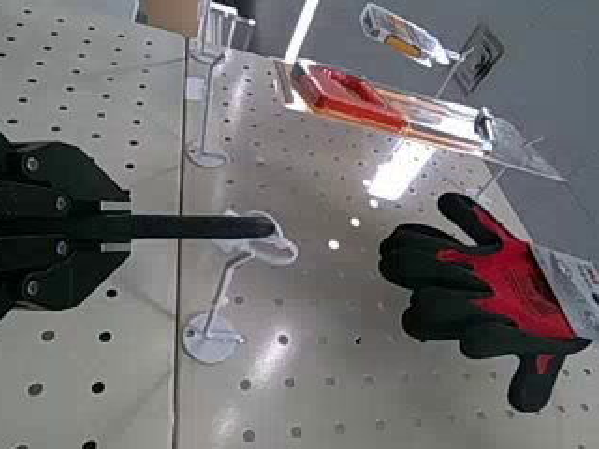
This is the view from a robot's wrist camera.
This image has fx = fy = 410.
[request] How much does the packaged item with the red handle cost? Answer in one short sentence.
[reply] I can't tell its price from this photo.
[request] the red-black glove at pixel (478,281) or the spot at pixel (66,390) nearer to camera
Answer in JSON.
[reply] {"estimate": "spot at pixel (66,390)"}
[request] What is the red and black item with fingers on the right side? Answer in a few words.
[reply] A work glove
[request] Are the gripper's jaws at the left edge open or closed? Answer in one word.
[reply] Closed
